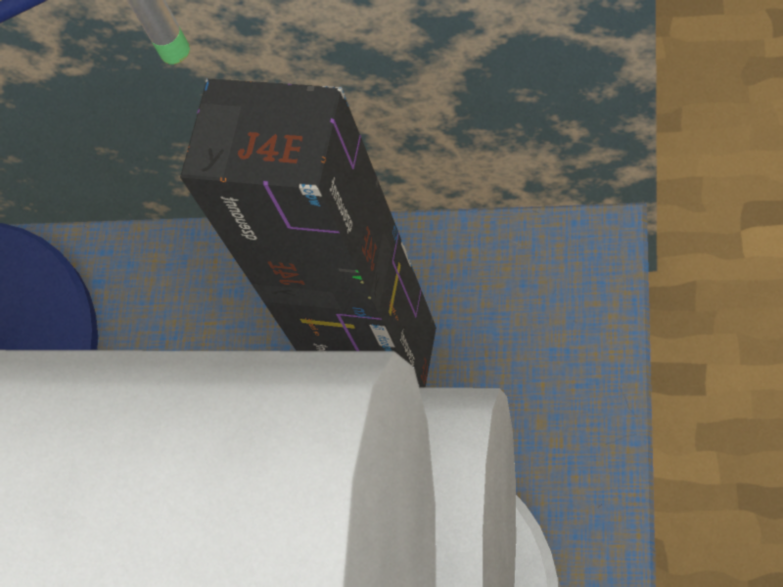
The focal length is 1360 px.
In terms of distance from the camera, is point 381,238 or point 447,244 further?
point 447,244

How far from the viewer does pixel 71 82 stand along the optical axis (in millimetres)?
1106

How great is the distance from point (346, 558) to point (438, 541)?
0.174 meters

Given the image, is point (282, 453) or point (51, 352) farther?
point (51, 352)

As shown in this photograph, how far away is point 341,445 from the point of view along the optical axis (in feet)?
0.749

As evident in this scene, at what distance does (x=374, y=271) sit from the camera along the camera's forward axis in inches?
19.65

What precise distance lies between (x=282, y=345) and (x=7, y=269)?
0.142m

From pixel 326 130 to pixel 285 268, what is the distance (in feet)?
0.244

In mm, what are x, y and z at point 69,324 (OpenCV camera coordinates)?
(-151, 14, 639)

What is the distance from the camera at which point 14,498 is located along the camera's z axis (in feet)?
0.760

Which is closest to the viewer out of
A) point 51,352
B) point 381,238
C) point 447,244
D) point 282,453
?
point 282,453

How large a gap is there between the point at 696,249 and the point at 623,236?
2.588 feet

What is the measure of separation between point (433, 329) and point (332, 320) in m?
0.094

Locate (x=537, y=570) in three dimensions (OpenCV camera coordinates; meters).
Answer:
(0.057, 0.108, 0.532)

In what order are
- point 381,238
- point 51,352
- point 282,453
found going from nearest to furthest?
point 282,453
point 51,352
point 381,238

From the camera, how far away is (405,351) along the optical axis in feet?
1.846

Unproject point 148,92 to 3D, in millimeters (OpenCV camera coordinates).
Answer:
(-199, -164, 1114)

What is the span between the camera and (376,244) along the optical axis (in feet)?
1.634

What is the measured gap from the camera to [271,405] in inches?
9.37

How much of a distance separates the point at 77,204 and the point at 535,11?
53.6 centimetres

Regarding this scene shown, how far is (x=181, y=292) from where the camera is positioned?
2.136ft

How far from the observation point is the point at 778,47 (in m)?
1.460

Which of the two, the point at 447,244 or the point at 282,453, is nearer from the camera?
the point at 282,453
